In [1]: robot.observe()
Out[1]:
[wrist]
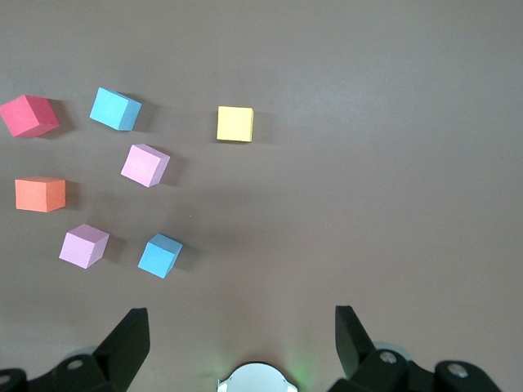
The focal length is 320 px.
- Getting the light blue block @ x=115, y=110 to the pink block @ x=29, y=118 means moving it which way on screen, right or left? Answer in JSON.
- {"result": "left"}
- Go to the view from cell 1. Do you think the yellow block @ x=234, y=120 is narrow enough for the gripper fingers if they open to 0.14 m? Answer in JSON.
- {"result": true}
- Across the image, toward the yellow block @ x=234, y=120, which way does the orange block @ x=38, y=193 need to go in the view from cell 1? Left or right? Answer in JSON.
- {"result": "right"}
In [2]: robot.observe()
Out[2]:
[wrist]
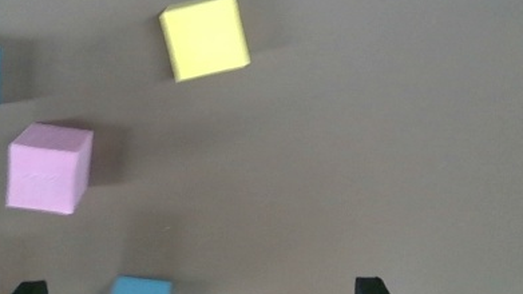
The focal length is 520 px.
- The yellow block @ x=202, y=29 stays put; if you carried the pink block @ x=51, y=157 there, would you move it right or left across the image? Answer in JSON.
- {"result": "right"}
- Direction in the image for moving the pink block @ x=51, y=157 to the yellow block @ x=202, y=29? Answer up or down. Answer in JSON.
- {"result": "up"}
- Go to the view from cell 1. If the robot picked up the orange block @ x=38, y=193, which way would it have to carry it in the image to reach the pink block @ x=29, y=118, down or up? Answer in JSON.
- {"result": "up"}
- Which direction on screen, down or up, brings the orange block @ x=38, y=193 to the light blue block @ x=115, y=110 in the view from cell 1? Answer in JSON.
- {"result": "up"}
